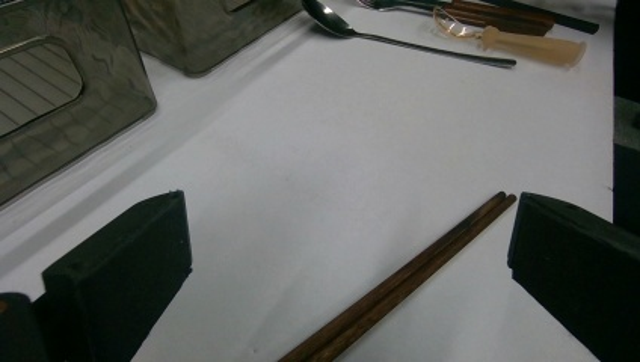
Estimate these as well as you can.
**Question:** How far does pixel (40, 243) lie from the point of view of this shot? No need to be exact.
**Answer:** Depth: 0.14 meters.

**Question:** is pixel (483, 139) nearer to camera compared to pixel (163, 151)
Reply YES or NO.
**Answer:** NO

**Question:** is the camera less than 0.1 meters away from pixel (314, 15)
Reply YES or NO.
**Answer:** NO

**Question:** When you look at this photo, can you tell me which of the two, pixel (593, 136) or pixel (381, 201), is positioned farther away from the camera that took it?
**Answer:** Pixel (593, 136) is further away.

**Question:** Pixel (225, 213): less than 0.28 meters from camera? Reply YES or NO.
**Answer:** YES

**Question:** How much is the distance from pixel (381, 201) to pixel (593, 136)? No need to be exact.
**Answer:** Somewhere around 0.17 meters.

**Question:** Estimate the real-world distance between pixel (40, 243) and pixel (483, 139). No need to be exact.
**Answer:** Around 0.25 meters, point to point.

